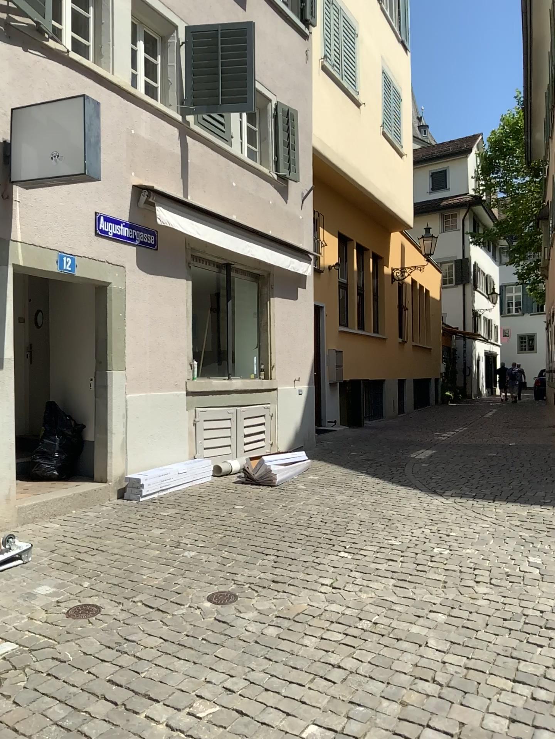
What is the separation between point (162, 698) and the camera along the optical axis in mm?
2525

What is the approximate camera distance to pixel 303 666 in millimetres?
2812

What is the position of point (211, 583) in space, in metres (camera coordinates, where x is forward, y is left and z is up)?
(3.79, 0.42, -1.33)

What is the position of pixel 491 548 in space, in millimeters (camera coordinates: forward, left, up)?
(4547, -1568, -1337)

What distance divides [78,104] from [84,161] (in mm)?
442

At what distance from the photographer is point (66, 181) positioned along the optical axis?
4.60 meters

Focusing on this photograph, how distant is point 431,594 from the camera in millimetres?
3682

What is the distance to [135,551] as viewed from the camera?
14.4 feet

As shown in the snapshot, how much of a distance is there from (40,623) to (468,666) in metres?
2.13

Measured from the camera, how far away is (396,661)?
2879mm

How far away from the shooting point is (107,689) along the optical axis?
257 centimetres

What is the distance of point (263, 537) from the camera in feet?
15.4

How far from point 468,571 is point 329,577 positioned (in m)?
0.95

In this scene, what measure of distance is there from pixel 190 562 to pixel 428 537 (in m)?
1.85

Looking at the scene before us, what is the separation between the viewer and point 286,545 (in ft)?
14.7

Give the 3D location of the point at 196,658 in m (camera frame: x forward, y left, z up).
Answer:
(2.86, 0.38, -1.35)
